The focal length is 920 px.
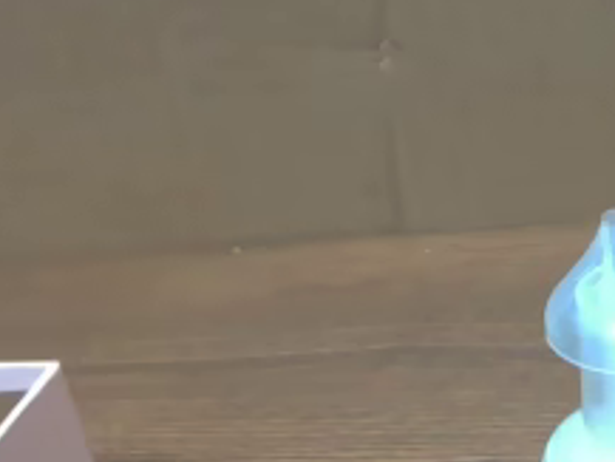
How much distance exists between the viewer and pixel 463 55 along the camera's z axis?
57.4 cm

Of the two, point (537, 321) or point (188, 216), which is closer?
point (537, 321)

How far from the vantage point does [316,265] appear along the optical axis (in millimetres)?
613

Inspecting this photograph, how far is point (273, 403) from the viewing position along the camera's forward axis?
0.469 metres

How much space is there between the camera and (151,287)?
62.4 centimetres

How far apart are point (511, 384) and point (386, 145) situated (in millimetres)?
216

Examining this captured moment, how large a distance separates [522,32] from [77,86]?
299 millimetres

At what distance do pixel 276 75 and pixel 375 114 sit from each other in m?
0.069

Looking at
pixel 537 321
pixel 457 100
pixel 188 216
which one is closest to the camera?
pixel 537 321

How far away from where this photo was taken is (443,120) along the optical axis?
595 millimetres

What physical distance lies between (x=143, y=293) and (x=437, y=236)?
0.658 feet

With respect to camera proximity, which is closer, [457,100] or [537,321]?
[537,321]

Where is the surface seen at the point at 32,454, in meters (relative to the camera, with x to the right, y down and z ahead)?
(-0.089, 0.073, 0.306)

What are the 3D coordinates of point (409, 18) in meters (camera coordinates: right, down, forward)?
(0.065, -0.131, 0.573)

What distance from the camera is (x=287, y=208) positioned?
0.648 m

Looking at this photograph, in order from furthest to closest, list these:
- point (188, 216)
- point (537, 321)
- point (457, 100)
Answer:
1. point (188, 216)
2. point (457, 100)
3. point (537, 321)

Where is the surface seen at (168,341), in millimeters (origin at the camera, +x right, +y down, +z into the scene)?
(-80, 66, 552)

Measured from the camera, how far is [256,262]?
63.4 centimetres

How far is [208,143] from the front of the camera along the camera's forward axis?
2.100 ft

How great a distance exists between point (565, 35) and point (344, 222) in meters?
0.194

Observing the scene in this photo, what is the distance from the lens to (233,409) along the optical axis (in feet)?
1.544

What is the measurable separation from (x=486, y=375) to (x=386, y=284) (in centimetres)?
12.4
